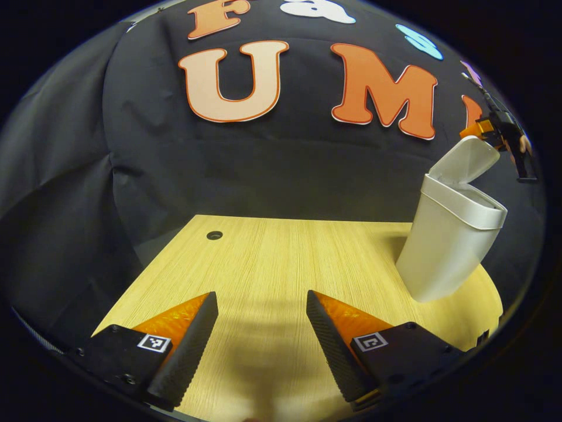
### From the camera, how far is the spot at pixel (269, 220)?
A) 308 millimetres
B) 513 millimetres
B)

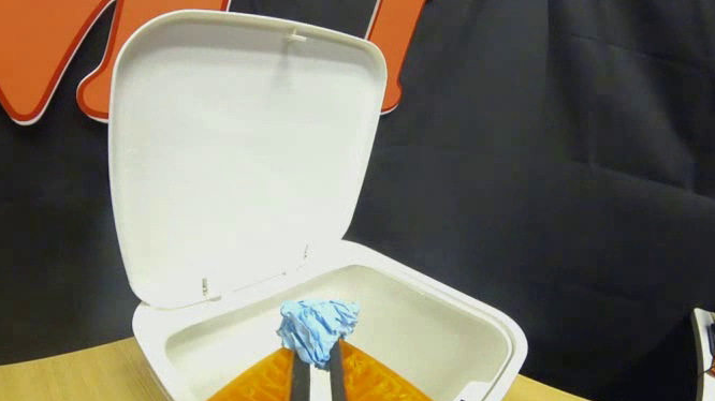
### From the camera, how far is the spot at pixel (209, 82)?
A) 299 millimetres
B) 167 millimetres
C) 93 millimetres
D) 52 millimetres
B)

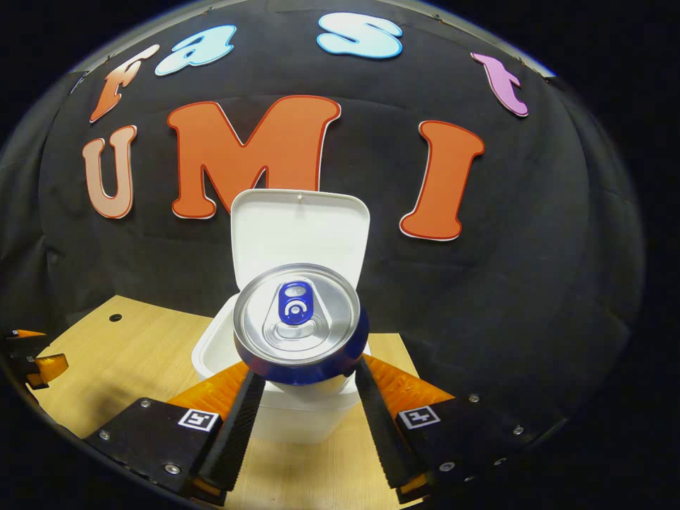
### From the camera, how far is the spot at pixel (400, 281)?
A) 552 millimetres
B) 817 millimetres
A)

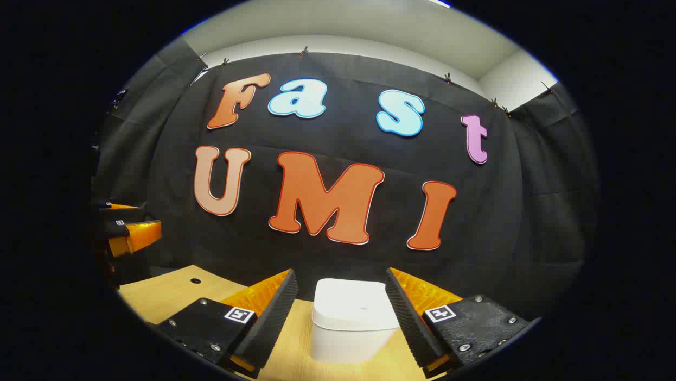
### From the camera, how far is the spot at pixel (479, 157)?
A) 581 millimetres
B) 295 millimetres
A)

